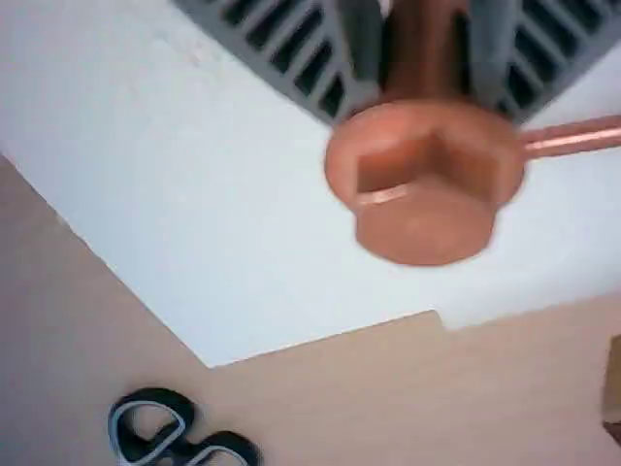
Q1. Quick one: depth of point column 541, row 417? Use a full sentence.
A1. Along the camera's viewing axis, point column 541, row 417 is 0.28 metres out.

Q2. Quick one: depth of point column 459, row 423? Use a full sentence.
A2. Along the camera's viewing axis, point column 459, row 423 is 0.27 metres out.

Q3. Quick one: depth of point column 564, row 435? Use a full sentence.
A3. Along the camera's viewing axis, point column 564, row 435 is 0.28 metres out.

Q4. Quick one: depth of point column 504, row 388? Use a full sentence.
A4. Along the camera's viewing axis, point column 504, row 388 is 0.27 metres out.

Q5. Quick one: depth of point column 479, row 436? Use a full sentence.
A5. Along the camera's viewing axis, point column 479, row 436 is 0.27 metres out.

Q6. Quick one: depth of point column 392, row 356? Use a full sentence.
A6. Along the camera's viewing axis, point column 392, row 356 is 0.27 metres out.

